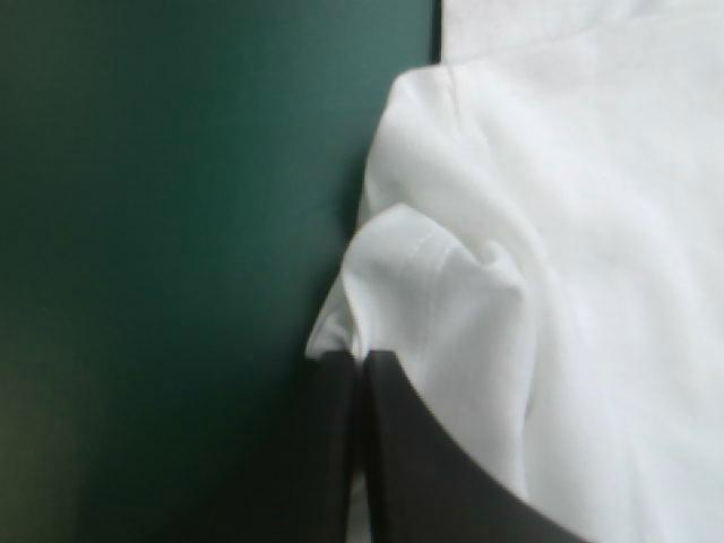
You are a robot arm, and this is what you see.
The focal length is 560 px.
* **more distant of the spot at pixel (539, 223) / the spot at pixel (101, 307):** the spot at pixel (539, 223)
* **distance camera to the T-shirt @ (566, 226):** 15.3 centimeters
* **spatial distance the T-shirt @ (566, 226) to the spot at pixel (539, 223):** 0.8 centimeters
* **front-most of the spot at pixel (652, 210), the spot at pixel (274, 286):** the spot at pixel (274, 286)
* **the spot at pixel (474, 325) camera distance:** 13.5 centimeters
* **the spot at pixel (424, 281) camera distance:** 13.4 centimeters
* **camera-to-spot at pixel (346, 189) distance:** 14.5 centimeters
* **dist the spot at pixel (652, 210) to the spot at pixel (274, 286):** 11.0 centimeters
